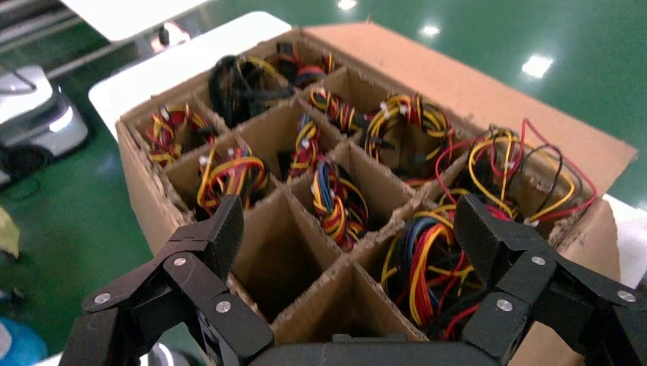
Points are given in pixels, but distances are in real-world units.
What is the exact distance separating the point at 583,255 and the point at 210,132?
34.4 centimetres

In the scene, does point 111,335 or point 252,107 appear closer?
point 111,335

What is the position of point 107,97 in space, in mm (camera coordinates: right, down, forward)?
(-574, -235, 867)

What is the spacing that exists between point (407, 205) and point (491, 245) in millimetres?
154

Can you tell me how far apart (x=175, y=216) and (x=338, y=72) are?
0.239 metres

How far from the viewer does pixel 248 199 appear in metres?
0.298

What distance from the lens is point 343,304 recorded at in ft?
0.865

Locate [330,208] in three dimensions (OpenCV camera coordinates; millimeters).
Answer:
(4, 17, 257)

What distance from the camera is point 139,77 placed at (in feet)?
2.962

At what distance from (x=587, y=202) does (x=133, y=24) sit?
1358 millimetres

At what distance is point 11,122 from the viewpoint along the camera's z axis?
1480mm

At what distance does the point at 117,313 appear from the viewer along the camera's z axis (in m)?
0.083

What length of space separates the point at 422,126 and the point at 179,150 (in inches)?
9.54

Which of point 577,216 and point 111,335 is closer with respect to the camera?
point 111,335

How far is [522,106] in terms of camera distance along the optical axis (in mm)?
346

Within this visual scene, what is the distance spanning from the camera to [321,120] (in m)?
0.345

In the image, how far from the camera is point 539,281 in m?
0.090

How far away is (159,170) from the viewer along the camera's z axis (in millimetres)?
315

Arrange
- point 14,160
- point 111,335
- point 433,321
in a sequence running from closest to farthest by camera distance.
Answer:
point 111,335 < point 433,321 < point 14,160

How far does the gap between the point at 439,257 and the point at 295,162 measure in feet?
0.489

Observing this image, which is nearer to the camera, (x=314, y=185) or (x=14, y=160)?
(x=314, y=185)

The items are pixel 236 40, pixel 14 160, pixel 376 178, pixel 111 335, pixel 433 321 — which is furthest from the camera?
pixel 14 160

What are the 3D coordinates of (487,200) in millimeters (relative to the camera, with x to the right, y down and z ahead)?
(127, 11, 261)
